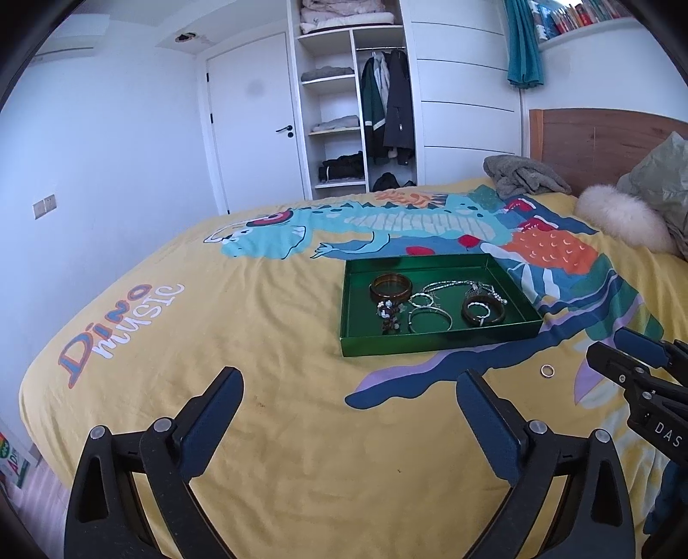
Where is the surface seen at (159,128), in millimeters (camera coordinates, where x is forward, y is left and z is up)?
(1404, 1537, 1325)

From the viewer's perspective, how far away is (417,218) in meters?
0.775

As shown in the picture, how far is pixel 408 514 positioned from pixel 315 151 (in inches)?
77.29

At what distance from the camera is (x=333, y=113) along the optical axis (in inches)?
70.42

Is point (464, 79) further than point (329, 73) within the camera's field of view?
No

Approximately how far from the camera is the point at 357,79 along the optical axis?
127.1 cm

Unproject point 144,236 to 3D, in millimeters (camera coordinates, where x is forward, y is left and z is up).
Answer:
(1496, 1520, 421)

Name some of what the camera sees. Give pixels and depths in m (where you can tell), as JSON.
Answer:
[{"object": "amber bangle", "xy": [390, 288]}, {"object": "yellow dinosaur bedcover", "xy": [257, 326], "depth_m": 0.413}, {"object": "fluffy white cushion", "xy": [623, 219]}, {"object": "grey garment", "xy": [522, 176], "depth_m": 0.739}, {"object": "wooden headboard", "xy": [602, 137]}, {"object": "silver bangle", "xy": [430, 320]}]

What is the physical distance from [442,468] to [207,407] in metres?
0.233

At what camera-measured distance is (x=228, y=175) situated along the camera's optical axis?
2.173 m

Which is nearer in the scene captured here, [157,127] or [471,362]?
[471,362]

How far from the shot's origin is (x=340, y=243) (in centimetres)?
67.3

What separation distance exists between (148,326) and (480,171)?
71.28 inches

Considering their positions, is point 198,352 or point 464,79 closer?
point 198,352

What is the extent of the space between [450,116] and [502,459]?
1747 millimetres

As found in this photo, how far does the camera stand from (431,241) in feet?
2.027

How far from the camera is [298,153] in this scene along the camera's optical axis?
6.599 ft

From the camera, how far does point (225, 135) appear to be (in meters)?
1.954
